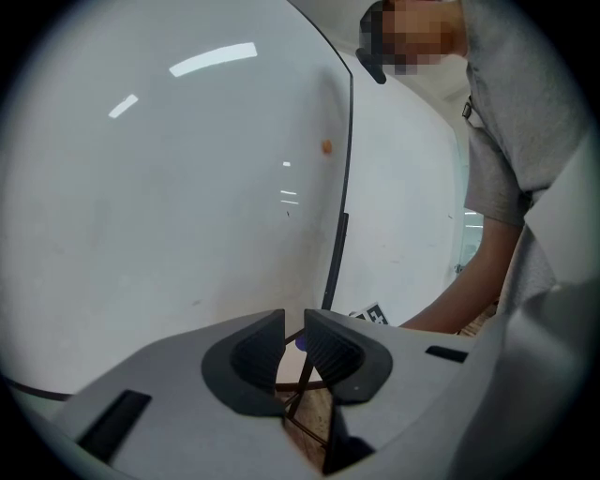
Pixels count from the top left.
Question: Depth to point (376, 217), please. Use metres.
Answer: 0.718

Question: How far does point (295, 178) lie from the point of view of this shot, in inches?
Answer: 9.2

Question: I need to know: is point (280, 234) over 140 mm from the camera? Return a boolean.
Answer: true

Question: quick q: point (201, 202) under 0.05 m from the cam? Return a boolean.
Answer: false

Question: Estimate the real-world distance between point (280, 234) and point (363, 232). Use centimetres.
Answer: 61.8

